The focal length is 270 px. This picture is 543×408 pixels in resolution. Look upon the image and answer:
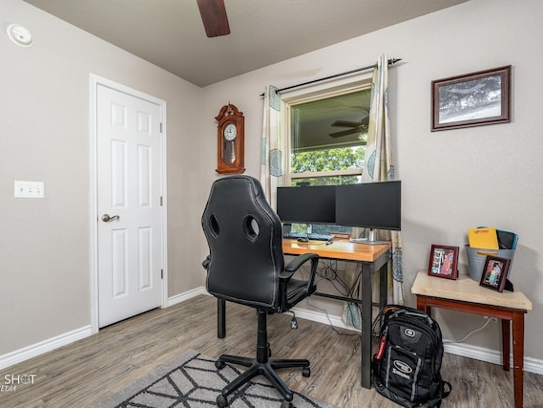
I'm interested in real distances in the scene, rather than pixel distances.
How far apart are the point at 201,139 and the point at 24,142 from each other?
1822 mm

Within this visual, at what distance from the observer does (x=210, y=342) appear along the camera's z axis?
2179 millimetres

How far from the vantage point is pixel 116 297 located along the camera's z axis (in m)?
2.52

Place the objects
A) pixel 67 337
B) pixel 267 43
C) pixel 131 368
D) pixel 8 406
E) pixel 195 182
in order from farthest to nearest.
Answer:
pixel 195 182 > pixel 267 43 > pixel 67 337 > pixel 131 368 > pixel 8 406

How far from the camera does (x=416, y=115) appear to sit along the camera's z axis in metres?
2.21

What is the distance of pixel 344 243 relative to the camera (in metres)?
2.18

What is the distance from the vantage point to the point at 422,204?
2200mm

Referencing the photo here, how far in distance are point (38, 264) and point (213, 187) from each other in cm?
158

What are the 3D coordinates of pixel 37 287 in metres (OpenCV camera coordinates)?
(-1.75, 0.62, 1.99)

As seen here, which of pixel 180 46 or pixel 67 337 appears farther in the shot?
pixel 180 46

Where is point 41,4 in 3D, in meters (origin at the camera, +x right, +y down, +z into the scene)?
(-1.69, -1.46, 1.96)

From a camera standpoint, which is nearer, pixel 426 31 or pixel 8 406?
pixel 8 406

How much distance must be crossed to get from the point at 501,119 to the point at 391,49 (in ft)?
3.24

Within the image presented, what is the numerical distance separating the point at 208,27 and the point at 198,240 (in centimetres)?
249

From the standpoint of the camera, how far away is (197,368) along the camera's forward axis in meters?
1.81

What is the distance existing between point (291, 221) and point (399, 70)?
155 cm

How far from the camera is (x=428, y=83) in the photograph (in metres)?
2.17

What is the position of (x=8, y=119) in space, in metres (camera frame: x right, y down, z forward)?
(-1.83, -0.58, 1.85)

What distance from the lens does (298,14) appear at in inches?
84.2

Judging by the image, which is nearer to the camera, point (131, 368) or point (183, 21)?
point (131, 368)

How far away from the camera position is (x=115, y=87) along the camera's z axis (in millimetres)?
2515

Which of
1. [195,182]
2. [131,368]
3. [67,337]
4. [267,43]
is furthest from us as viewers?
[195,182]

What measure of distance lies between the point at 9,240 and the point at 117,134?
1196mm
